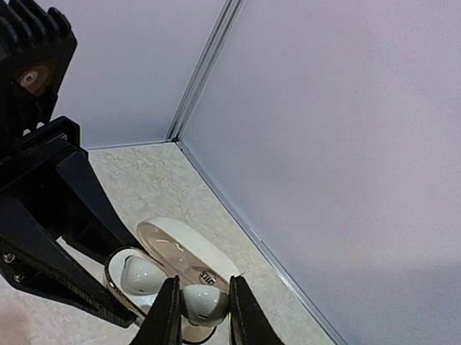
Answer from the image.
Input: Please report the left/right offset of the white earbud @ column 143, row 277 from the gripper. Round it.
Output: Left: 2 cm.
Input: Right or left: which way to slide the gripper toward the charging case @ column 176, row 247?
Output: Left.
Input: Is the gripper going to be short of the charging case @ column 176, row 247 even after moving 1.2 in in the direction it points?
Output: No.
